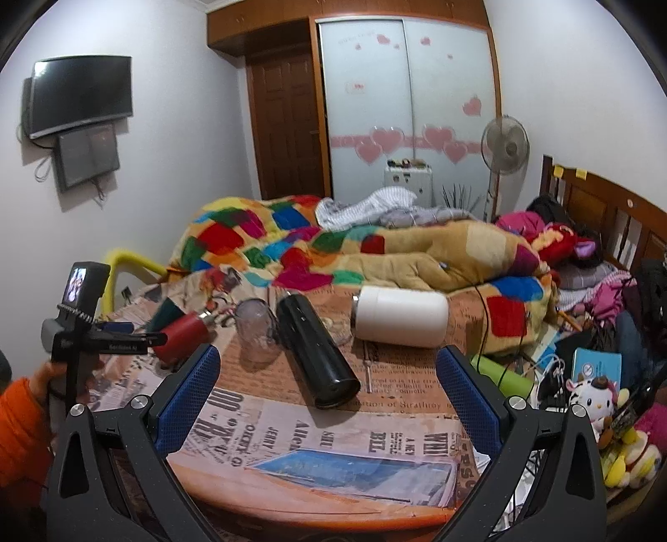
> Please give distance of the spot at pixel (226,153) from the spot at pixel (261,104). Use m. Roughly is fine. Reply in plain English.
It's about 0.8 m.
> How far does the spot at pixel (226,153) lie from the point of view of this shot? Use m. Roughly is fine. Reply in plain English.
The camera is 2.3 m from the spot at pixel (226,153).
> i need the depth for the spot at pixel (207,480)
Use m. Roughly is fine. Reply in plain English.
It's about 0.2 m away.
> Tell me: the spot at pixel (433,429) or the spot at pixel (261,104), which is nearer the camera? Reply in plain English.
Looks like the spot at pixel (433,429).
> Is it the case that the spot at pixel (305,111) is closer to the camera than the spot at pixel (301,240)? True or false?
false
